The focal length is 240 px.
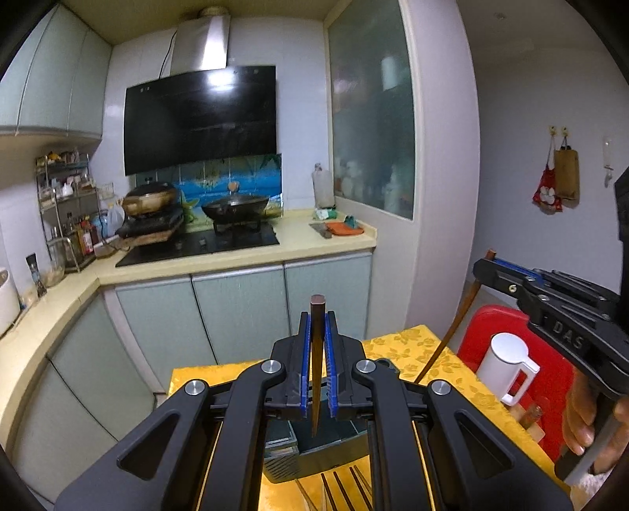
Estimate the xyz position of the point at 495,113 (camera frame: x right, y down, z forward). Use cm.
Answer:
(147.5, -120.2, 127.3)

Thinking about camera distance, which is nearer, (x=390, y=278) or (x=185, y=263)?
(x=185, y=263)

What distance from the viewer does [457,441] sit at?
0.04 m

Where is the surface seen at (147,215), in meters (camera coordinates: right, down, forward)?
(-0.744, -0.207, 0.884)

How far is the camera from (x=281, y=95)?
1155 mm

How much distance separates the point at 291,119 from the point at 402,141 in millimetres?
787

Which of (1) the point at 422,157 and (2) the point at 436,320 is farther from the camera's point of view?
(2) the point at 436,320

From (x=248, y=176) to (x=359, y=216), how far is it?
660mm

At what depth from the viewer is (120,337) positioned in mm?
812

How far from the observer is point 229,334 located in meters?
0.96

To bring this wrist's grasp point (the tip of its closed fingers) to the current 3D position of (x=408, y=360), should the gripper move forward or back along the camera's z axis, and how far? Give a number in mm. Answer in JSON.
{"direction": "forward", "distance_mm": 369}

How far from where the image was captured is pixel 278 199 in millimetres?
1377

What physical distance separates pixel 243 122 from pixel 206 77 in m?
0.35

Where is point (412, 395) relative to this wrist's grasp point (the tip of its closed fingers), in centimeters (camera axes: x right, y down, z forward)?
(3.4, 1.1, -6.2)

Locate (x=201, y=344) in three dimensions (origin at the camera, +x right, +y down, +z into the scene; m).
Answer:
(-0.493, 0.362, 0.940)

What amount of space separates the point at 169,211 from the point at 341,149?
941mm

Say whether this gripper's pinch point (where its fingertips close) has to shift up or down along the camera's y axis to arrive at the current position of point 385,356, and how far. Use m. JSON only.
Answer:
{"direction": "down", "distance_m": 0.187}

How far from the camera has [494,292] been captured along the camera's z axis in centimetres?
174.5

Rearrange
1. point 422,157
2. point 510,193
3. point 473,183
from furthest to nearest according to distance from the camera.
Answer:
point 510,193 > point 473,183 > point 422,157

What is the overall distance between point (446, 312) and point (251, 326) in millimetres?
841

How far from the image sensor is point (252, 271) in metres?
0.89

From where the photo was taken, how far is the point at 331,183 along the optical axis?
4.348ft

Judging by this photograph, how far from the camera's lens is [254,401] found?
6.0 cm

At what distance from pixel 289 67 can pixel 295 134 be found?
0.46m

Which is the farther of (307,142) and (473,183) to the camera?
(307,142)

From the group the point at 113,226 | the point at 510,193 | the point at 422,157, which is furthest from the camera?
the point at 510,193

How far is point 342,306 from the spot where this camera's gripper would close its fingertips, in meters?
0.97
